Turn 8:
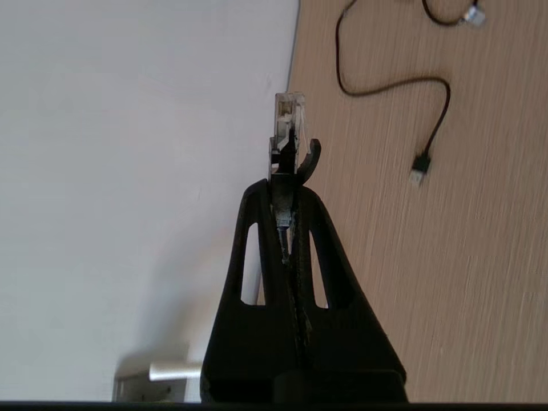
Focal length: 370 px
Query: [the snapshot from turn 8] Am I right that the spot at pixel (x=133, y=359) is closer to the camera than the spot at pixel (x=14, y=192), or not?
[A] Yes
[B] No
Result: [B] No
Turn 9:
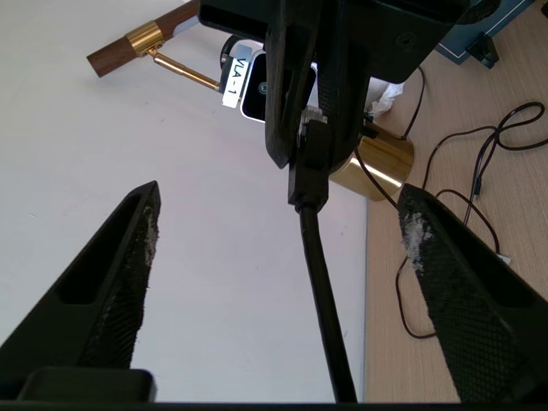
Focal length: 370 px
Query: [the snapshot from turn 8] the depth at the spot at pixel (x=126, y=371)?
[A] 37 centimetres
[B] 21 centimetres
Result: [A] 37 centimetres
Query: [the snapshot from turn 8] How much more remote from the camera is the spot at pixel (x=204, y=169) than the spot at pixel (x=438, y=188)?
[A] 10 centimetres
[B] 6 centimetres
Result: [B] 6 centimetres
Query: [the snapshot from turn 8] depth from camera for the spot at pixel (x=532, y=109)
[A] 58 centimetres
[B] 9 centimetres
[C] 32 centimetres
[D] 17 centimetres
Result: [C] 32 centimetres
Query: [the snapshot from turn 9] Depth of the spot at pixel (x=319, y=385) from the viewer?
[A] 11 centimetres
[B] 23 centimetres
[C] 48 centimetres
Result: [C] 48 centimetres
